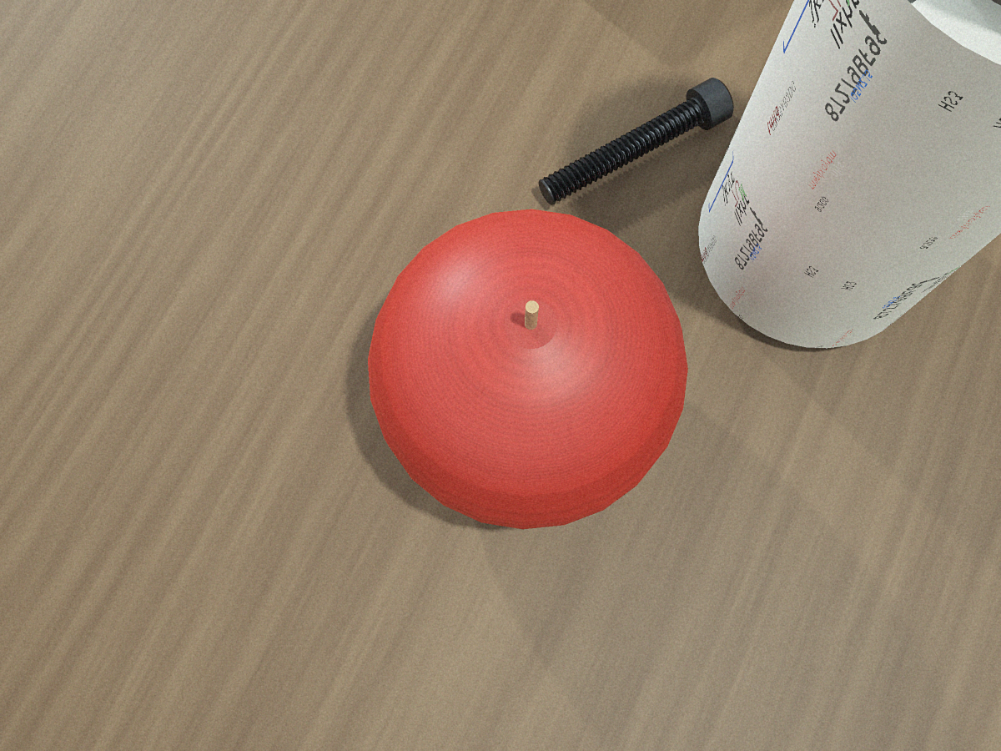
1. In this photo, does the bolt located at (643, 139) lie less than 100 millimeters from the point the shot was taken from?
No
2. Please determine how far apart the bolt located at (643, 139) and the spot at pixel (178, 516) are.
159 millimeters
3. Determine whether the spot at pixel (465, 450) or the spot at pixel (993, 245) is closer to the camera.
The spot at pixel (465, 450)
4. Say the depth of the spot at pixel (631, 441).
204 millimeters
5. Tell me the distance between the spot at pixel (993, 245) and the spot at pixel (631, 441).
138 millimeters
